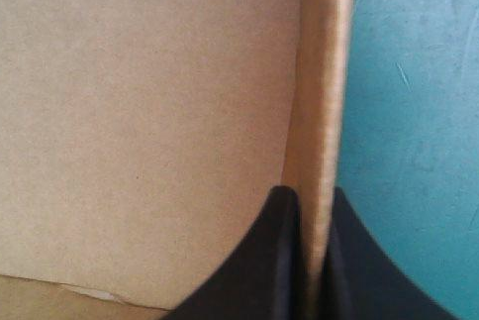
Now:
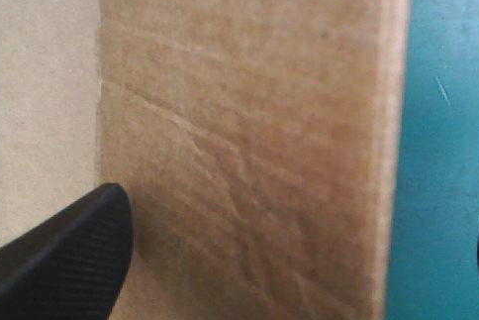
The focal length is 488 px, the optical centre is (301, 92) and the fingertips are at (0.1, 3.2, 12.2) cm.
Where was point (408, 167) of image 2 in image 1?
[371, 145]
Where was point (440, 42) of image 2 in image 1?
[402, 31]
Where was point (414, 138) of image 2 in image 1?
[377, 118]
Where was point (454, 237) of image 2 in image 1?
[412, 208]
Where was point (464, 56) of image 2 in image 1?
[422, 45]
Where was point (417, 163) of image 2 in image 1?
[380, 142]
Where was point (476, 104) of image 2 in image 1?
[432, 87]
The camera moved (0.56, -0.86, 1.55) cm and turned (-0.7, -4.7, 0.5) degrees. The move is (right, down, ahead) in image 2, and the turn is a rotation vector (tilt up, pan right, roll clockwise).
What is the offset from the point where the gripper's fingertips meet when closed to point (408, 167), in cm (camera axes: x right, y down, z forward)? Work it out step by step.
Same point in image 1: (371, 145)
Lens distortion: small
Corrected for the turn = (371, 145) rotated by (0.7, 4.7, -0.5) degrees = (413, 139)
Disparity in y = 139 - 167 = -28 px
Pixels from centre = 139 - 92 = 47 px
Depth = (focal length * move down - pixels from centre * move ahead) / disparity = (488 * (-0.86) - 47 * 1.55) / (-28) = (-419.68 - 72.85) / (-28) = -492.53 / (-28) = 17.6 cm
Right of the camera = (x - centre x) * depth / focal length = (408 - 301) * 17.6 / 488 = 3.9 cm
Down from the camera = (y - centre y) * depth / focal length = (167 - 92) * 17.6 / 488 = 2.7 cm
Offset = (right, down, depth) - fingertips = (3.9, 2.7, 17.6) - (0.1, 3.2, 12.2) = (3.8, -0.5, 5.4) cm
Would the fingertips close on that exact spot? no
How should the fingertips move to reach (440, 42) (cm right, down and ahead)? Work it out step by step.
Same point in image 1: (402, 31)
Lens distortion: small
Corrected for the turn = (402, 31) rotated by (0.7, 4.7, -0.5) degrees = (444, 23)
Disparity in y = 23 - 42 = -19 px
Pixels from centre = 23 - 92 = -69 px
Depth = (focal length * move down - pixels from centre * move ahead) / disparity = (488 * (-0.86) - (-69) * 1.55) / (-19) = (-419.68 - (-106.95)) / (-19) = -312.73 / (-19) = 16.5 cm
Right of the camera = (x - centre x) * depth / focal length = (440 - 301) * 16.5 / 488 = 4.7 cm
Down from the camera = (y - centre y) * depth / focal length = (42 - 92) * 16.5 / 488 = -1.7 cm
Offset = (right, down, depth) - fingertips = (4.7, -1.7, 16.5) - (0.1, 3.2, 12.2) = (4.6, -4.9, 4.3) cm
Would the fingertips close on that exact spot? no
